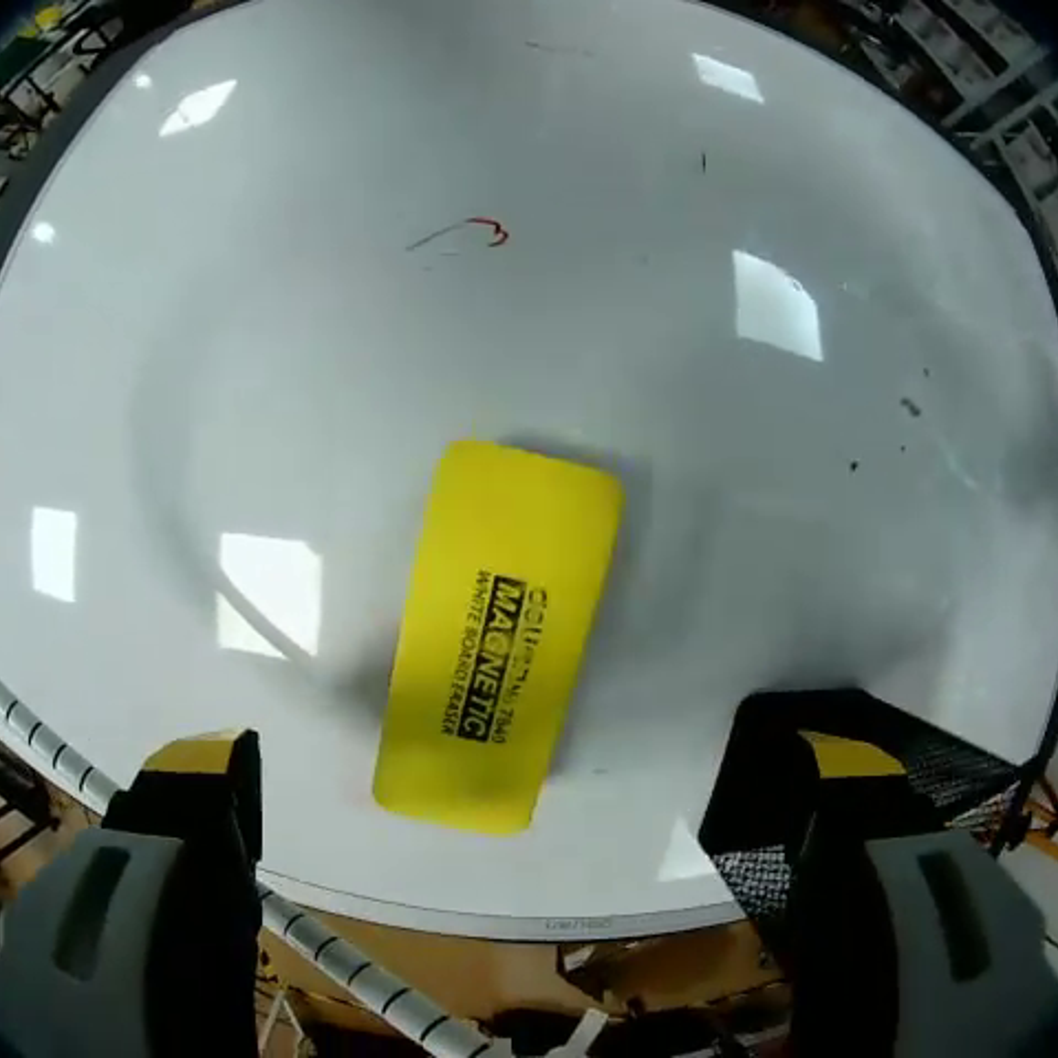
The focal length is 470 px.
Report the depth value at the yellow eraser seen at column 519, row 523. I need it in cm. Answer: It's about 11.6 centimeters away.
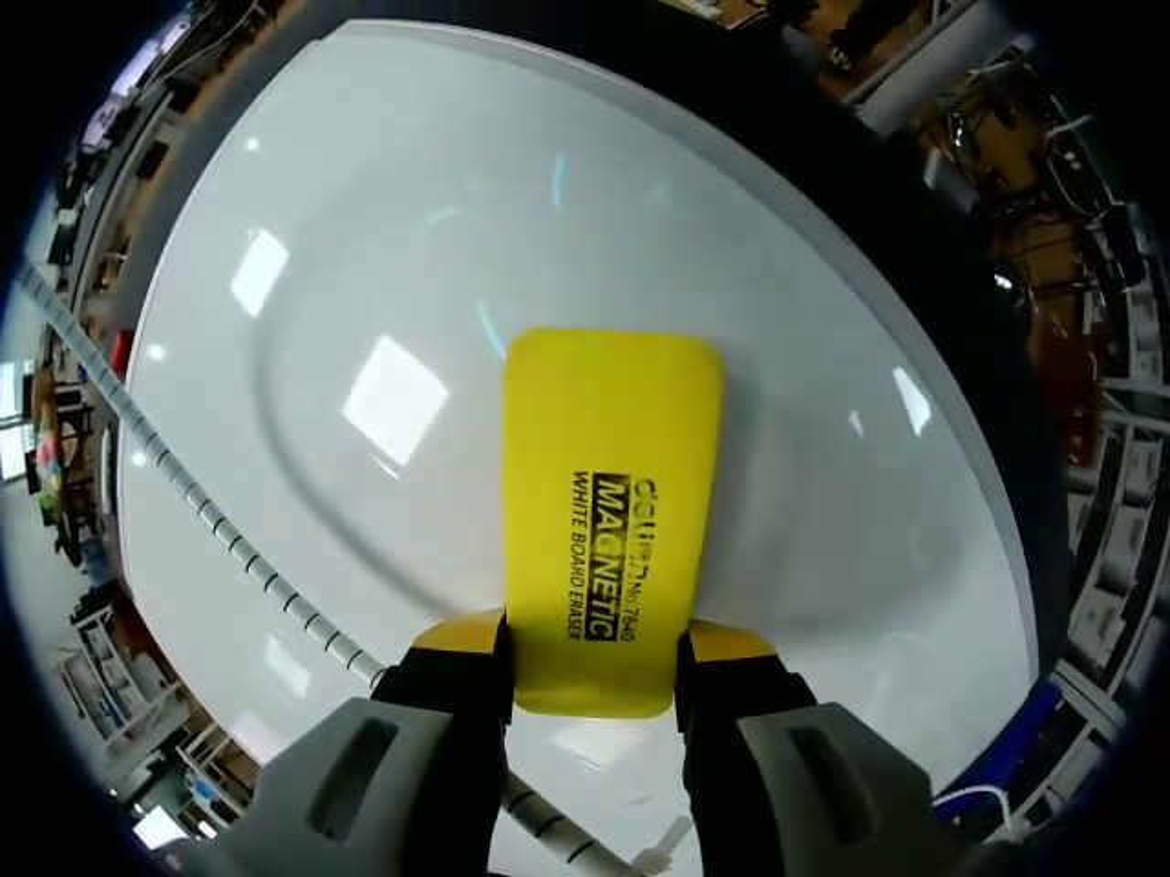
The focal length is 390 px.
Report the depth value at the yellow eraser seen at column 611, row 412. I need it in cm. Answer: It's about 7.9 centimeters away.
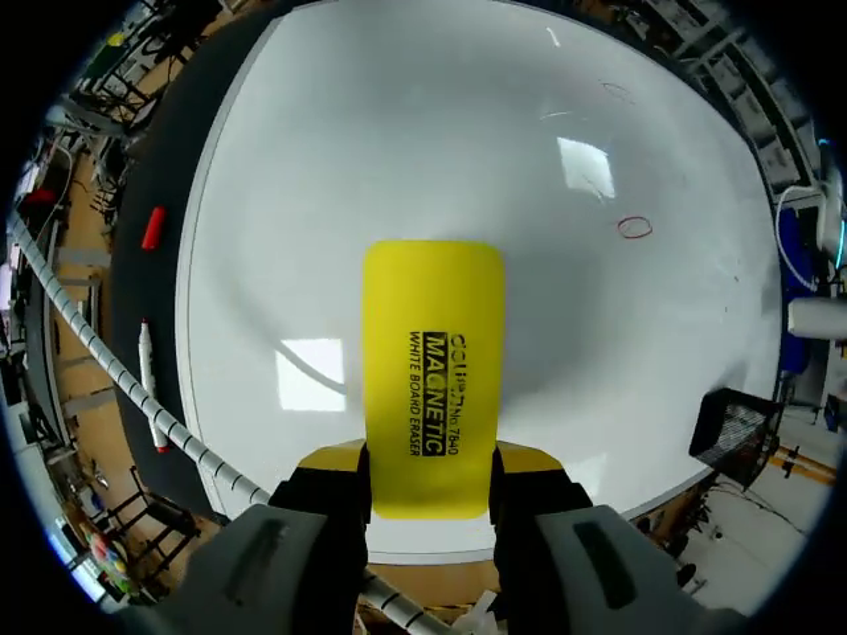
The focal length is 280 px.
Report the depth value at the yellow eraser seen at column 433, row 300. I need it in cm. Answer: It's about 8.5 centimeters away.
